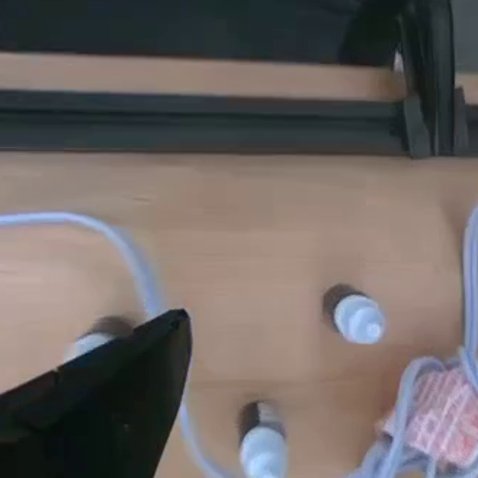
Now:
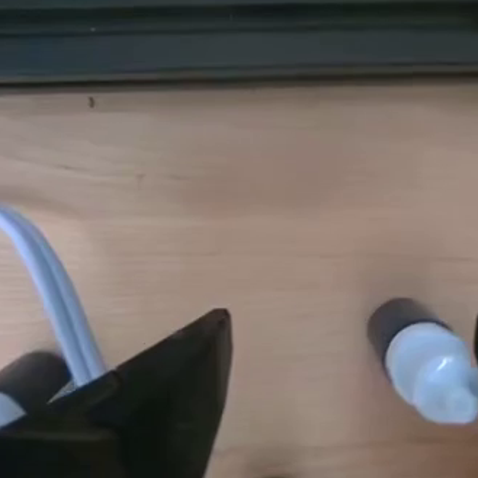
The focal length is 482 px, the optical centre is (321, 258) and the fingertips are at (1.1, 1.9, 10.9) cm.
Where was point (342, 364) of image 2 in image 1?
[306, 324]
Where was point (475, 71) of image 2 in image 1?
[384, 153]
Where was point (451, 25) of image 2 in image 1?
[369, 127]
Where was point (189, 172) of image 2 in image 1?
[213, 203]
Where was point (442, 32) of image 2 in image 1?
[364, 131]
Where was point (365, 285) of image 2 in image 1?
[321, 275]
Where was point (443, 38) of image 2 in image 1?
[365, 135]
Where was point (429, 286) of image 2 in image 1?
[359, 276]
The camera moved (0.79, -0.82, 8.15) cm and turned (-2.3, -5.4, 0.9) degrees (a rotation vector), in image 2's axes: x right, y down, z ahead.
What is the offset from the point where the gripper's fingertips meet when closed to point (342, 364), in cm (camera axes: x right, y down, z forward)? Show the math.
In image 1: (306, 324)
Lens distortion: small
Without the rotation = (306, 324) rotated by (2.3, 5.4, -0.9) degrees = (352, 304)
Disparity in y = 304 - 364 = -60 px
Pixels from centre = 304 - 258 = 46 px
Depth = (focal length * move down - pixels from centre * move ahead) / disparity = (482 * (-0.82) - 46 * 8.15) / (-60) = (-395.24 - 374.9) / (-60) = -770.14 / (-60) = 12.8 cm
Right of the camera = (x - centre x) * depth / focal length = (342 - 321) * 12.8 / 482 = 0.6 cm
Down from the camera = (y - centre y) * depth / focal length = (364 - 258) * 12.8 / 482 = 2.8 cm
From the fingertips = (right, down, depth) - fingertips = (0.6, 2.8, 12.8) - (1.1, 1.9, 10.9) = (-0.5, 0.9, 1.9) cm
Between the fingers? maybe
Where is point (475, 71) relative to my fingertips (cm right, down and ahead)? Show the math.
In image 1: (384, 153)
Lens distortion: small
Without the rotation = (384, 153) rotated by (2.3, 5.4, -0.9) degrees = (430, 129)
Disparity in y = 129 - 71 = 58 px
Pixels from centre = 129 - 258 = -129 px
Depth = (focal length * move down - pixels from centre * move ahead) / disparity = (482 * (-0.82) - (-129) * 8.15) / 58 = (-395.24 - (-1051.35)) / 58 = 656.11 / 58 = 11.3 cm
Right of the camera = (x - centre x) * depth / focal length = (475 - 321) * 11.3 / 482 = 3.6 cm
Down from the camera = (y - centre y) * depth / focal length = (71 - 258) * 11.3 / 482 = -4.4 cm
From the fingertips = (right, down, depth) - fingertips = (3.6, -4.4, 11.3) - (1.1, 1.9, 10.9) = (2.5, -6.3, 0.4) cm
Between the fingers? no
